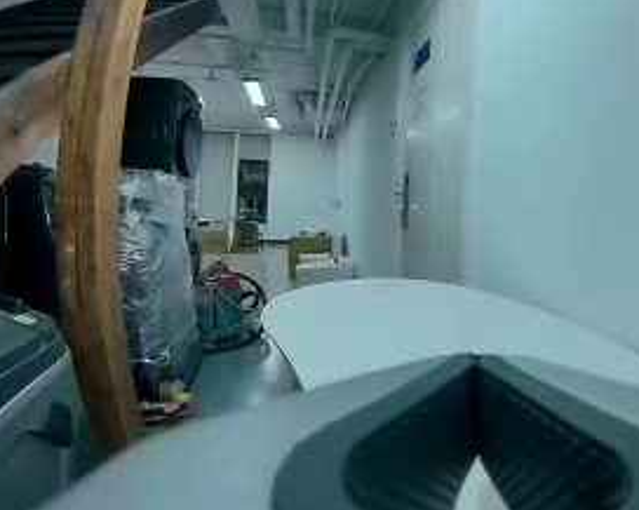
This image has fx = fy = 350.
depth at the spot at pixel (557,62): 0.593 m
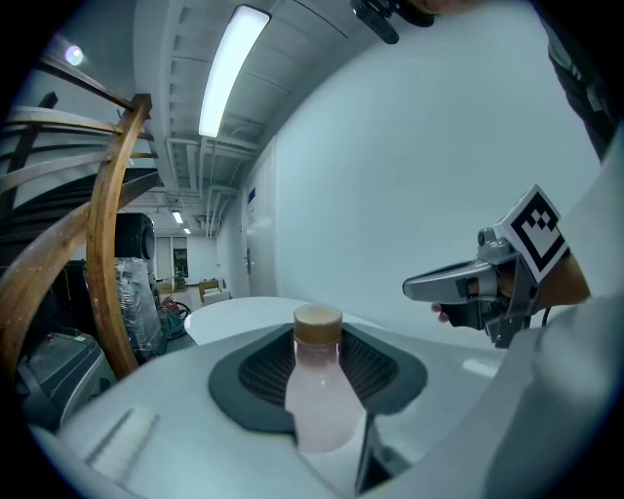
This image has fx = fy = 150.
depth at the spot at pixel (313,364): 0.086 m
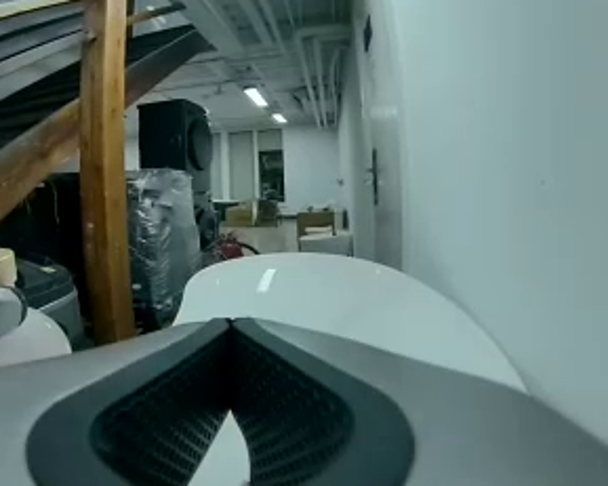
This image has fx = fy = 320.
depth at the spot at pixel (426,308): 0.635 m
